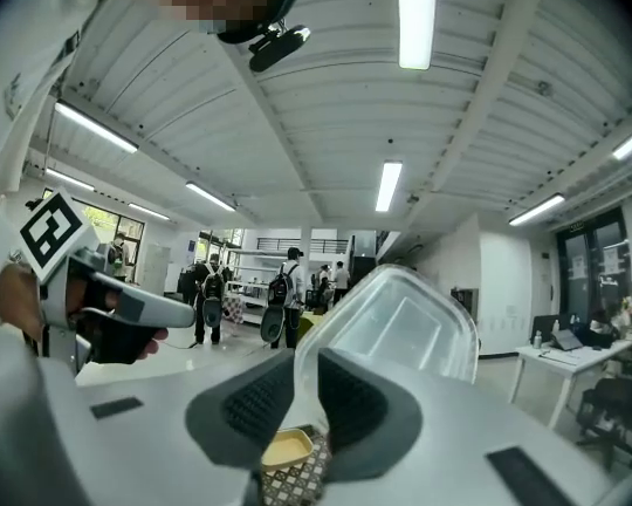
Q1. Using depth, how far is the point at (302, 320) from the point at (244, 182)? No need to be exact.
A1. Estimated: 9 feet.

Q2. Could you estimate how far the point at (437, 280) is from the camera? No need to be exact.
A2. 14 feet or so.

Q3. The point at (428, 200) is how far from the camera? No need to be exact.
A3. That's 9 feet.

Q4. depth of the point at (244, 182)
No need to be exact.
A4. Close to 10 feet.

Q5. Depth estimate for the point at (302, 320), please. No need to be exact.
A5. The point at (302, 320) sits about 8 feet away.

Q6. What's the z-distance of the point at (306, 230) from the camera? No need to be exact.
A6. I'd estimate 14 feet.

